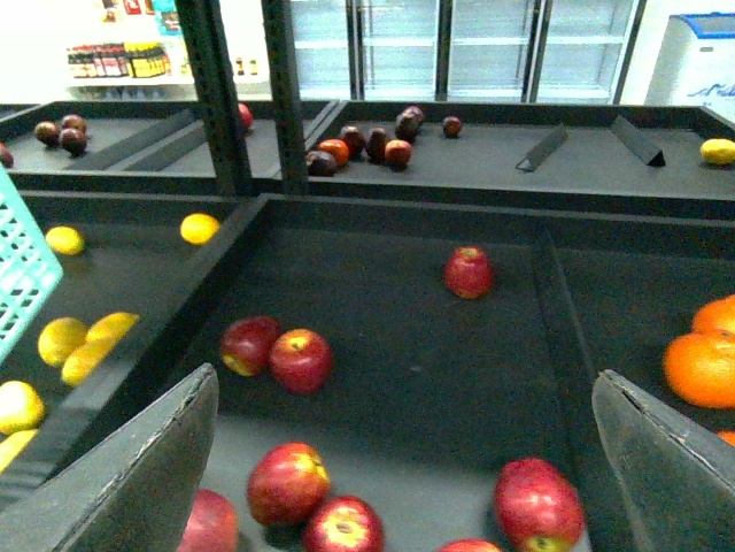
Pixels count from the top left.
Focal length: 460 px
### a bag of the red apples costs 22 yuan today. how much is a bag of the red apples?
22 yuan

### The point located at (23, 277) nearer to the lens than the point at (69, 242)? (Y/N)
Y

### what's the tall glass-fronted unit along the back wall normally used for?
it's used for keeping food and drinks cold while showing them off.

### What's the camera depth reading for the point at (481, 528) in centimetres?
around 46.4 cm

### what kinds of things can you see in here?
red apples, yellow and orange fruit, dark display bins, bottles, fridges

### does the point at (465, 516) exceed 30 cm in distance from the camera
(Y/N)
Y

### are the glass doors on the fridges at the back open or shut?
shut

